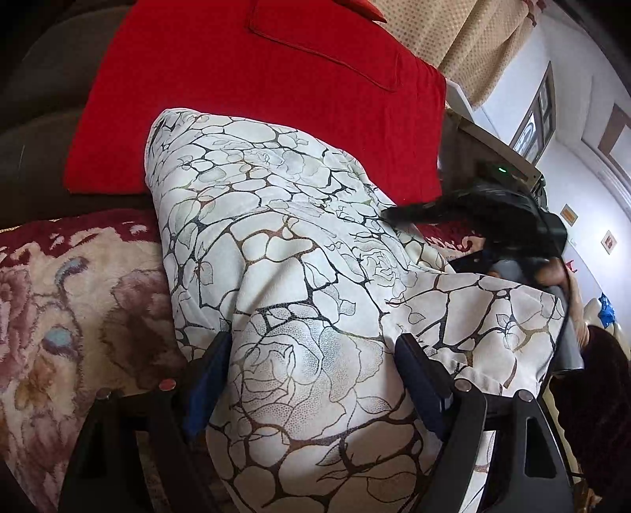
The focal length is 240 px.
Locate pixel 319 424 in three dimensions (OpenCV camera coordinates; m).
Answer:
(0.002, 0.055, 0.074)

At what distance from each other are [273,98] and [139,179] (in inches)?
8.32

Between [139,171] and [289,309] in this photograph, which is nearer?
[289,309]

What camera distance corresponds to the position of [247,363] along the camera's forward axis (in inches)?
3.42

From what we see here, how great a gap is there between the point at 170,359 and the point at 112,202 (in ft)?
0.74

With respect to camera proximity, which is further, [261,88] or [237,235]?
[261,88]

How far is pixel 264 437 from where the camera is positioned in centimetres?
7.1

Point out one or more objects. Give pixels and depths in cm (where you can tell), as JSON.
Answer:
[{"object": "red cloth", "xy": [252, 99], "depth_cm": 26.3}, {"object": "plush floral blanket", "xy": [79, 300]}, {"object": "white patterned garment", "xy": [300, 253]}]

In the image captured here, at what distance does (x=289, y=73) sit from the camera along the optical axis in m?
0.27

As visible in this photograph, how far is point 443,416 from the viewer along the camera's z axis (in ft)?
0.20

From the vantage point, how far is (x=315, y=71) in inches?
11.34

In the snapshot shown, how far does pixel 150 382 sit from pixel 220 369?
7.7cm

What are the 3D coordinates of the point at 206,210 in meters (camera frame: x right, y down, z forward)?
(-0.064, -0.035, 0.131)

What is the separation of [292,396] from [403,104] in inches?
23.60

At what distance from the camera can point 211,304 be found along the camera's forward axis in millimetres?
113

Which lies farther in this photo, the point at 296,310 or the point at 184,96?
the point at 184,96

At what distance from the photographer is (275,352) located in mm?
86

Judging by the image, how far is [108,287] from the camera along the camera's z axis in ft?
0.47
